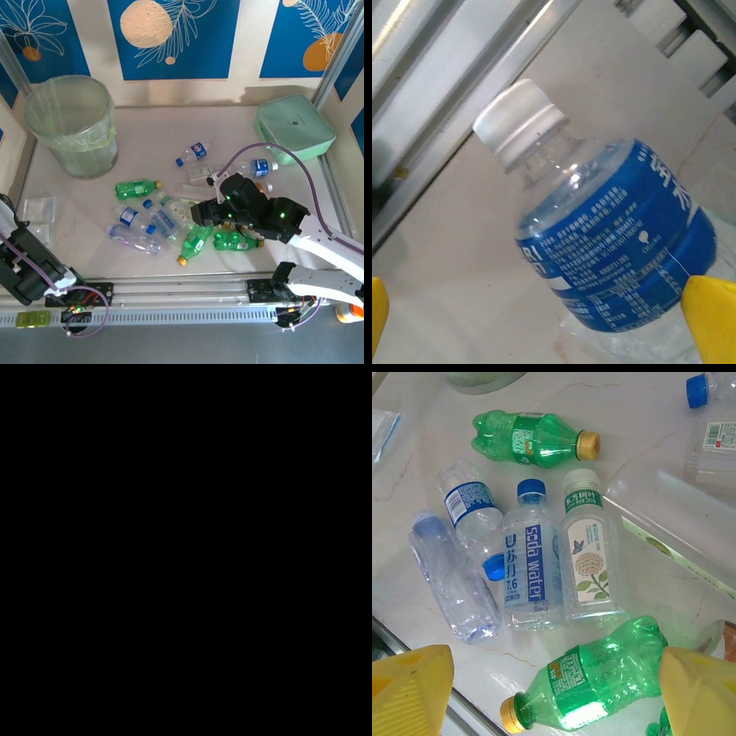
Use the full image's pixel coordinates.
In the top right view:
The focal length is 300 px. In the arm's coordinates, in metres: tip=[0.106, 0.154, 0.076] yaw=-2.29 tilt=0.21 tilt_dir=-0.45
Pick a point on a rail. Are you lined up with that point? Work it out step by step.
Rail: pixel (423, 114)
Going straight down, the gripper lands at: (535, 277)
Gap right in the picture ≈ -0.059 m
Gap up in the picture ≈ 0.054 m
Picture right, in the arm's axes = (cos(yaw), sin(yaw)) = (cos(-2.29), sin(-2.29)) = (-0.659, -0.752)
Picture up, in the arm's axes = (-sin(yaw), cos(yaw)) = (0.752, -0.659)
Move = gap right × picture right + gap up × picture up = -0.059 × (-0.659, -0.752) + 0.054 × (0.752, -0.659) = (0.079, 0.009) m
Target = tip + move = (0.106, 0.154) + (0.079, 0.009) = (0.185, 0.163) m
Length of the move = √(0.079² + 0.009²) = 0.080 m
Lined up (within 0.02 m)? 0.080 ≥ 0.02, so no
